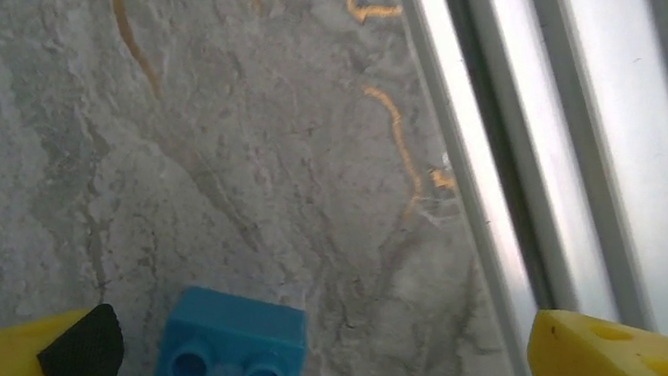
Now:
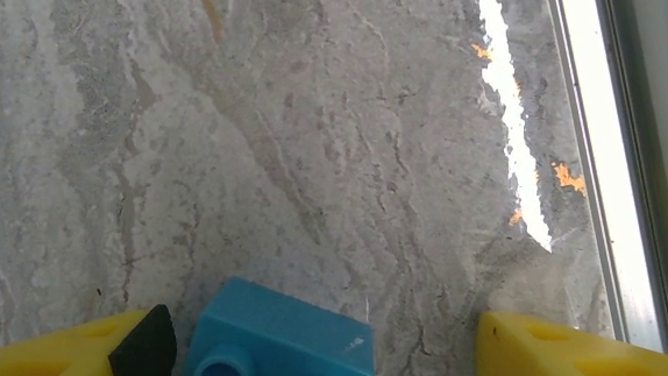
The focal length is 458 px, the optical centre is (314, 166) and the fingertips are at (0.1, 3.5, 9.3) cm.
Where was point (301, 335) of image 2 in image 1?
[248, 324]
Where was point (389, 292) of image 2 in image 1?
[316, 283]
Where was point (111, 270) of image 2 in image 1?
[86, 294]
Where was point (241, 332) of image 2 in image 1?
[200, 328]
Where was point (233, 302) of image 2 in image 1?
[192, 305]
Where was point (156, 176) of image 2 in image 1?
[117, 212]
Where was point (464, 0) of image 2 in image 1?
[350, 51]
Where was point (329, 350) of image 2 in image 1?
[272, 333]
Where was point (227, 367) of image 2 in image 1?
[192, 356]
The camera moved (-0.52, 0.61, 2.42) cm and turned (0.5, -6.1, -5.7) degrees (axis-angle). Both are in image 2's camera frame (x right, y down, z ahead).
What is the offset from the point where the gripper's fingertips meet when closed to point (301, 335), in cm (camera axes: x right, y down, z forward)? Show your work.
In image 1: (248, 324)
Lens distortion: small
Corrected for the turn = (248, 324) rotated by (-0.5, 6.1, 5.7) degrees = (282, 322)
Parallax in x = 282 - 301 = -19 px
Pixels from centre = 282 - 314 = -32 px
Depth = (focal length × move right - pixels from centre × move ahead) / parallax = (458 × (-0.52) - (-32) × 2.42) / (-19) = (-238.16 - (-77.44)) / (-19) = -160.72 / (-19) = 8.5 cm
Right of the camera = (x - centre x) × depth / focal length = (301 - 314) × 8.5 / 458 = -0.2 cm
Down from the camera = (y - centre y) × depth / focal length = (335 - 166) × 8.5 / 458 = 3.1 cm
Offset = (right, down, depth) - fingertips = (-0.2, 3.1, 8.5) - (0.1, 3.5, 9.3) = (-0.3, -0.4, -0.8) cm
Would closing now pinch that exact spot? yes
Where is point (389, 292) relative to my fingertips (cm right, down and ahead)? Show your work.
In image 1: (316, 283)
Lens distortion: small
Corrected for the turn = (316, 283) rotated by (-0.5, 6.1, 5.7) degrees = (353, 290)
Parallax in x = 353 - 389 = -36 px
Pixels from centre = 353 - 314 = 39 px
Depth = (focal length × move right - pixels from centre × move ahead) / parallax = (458 × (-0.52) - 39 × 2.42) / (-36) = (-238.16 - 94.38) / (-36) = -332.54 / (-36) = 9.2 cm
Right of the camera = (x - centre x) × depth / focal length = (389 - 314) × 9.2 / 458 = 1.5 cm
Down from the camera = (y - centre y) × depth / focal length = (292 - 166) × 9.2 / 458 = 2.5 cm
Offset = (right, down, depth) - fingertips = (1.5, 2.5, 9.2) - (0.1, 3.5, 9.3) = (1.4, -1.0, -0.1) cm
Would closing now pinch that exact spot? yes
